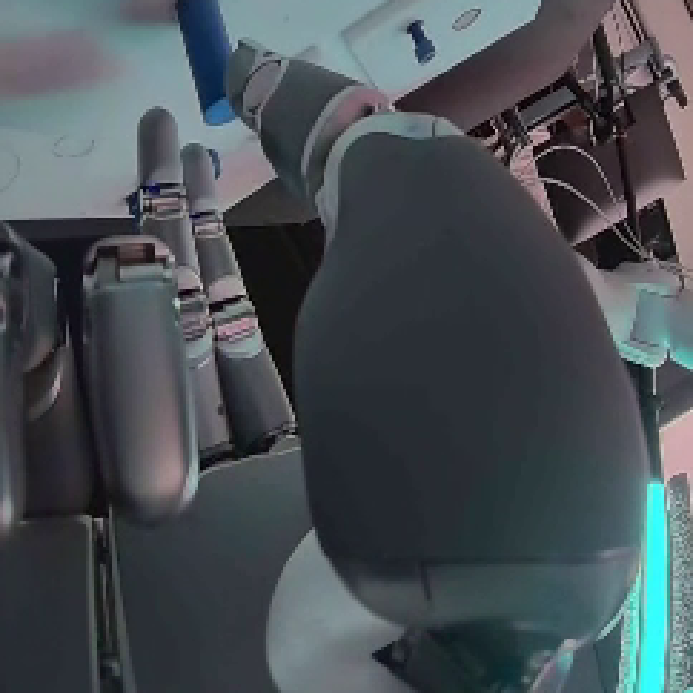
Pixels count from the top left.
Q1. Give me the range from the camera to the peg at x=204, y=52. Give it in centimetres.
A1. The peg at x=204, y=52 sits about 10.4cm away.

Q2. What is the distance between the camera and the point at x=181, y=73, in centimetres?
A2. Estimated at 15.5cm.

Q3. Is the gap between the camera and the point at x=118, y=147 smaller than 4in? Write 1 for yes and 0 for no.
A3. 0

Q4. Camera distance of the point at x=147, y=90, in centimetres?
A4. The camera is 15.3cm from the point at x=147, y=90.

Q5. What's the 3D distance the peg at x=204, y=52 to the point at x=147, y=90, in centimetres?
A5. It's about 7.4cm.

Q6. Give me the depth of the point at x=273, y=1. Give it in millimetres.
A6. 139mm, roughly.

